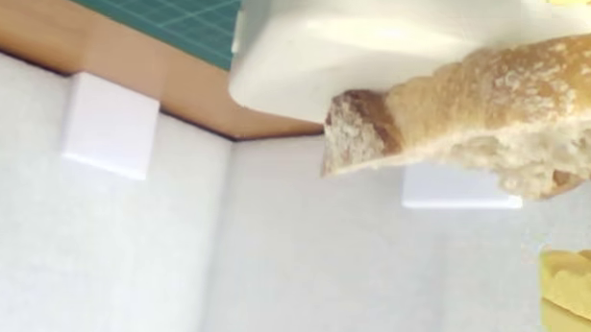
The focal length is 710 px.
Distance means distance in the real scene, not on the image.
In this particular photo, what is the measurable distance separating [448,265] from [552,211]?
70 mm

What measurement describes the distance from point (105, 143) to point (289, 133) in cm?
15.9

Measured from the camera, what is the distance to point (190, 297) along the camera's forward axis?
60.1 centimetres

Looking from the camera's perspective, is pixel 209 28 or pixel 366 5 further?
pixel 209 28

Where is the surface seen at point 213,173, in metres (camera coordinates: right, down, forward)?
(-0.071, 0.007, 0.628)

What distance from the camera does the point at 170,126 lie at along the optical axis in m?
0.597

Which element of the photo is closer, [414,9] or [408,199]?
[414,9]

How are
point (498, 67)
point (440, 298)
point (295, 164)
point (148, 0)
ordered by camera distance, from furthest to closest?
point (295, 164)
point (440, 298)
point (148, 0)
point (498, 67)

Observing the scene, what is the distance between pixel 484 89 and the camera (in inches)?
9.36

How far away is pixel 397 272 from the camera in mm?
500

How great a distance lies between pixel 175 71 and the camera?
1.627ft

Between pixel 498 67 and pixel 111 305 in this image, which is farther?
pixel 111 305

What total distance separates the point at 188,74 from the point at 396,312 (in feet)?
0.705

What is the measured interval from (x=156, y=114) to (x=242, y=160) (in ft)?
0.315

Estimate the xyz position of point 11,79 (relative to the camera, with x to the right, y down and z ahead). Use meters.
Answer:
(-0.209, -0.064, 0.495)

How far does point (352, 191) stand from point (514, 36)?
0.971 ft

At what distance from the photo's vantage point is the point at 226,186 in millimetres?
633

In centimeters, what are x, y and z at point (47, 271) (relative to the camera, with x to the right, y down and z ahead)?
(-18.3, 8.0, 50.7)

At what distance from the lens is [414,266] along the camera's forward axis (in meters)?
0.492

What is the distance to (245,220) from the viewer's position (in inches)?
23.88

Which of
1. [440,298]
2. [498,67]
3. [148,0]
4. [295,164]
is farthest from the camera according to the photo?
[295,164]

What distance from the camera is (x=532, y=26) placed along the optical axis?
25.9cm

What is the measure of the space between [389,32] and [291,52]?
3.6 centimetres
